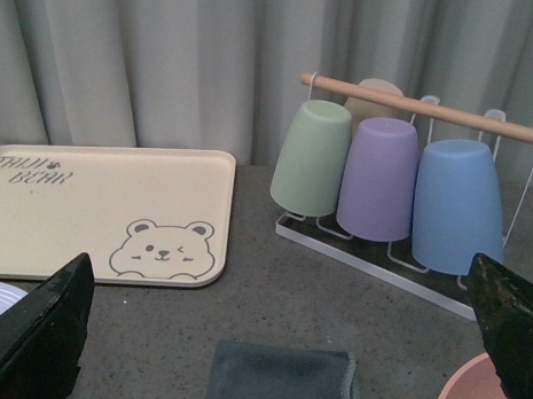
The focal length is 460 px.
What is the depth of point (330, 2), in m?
0.578
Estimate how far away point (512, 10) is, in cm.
55.5
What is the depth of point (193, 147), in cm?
69.4
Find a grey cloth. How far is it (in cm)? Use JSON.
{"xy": [271, 389], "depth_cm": 36.4}
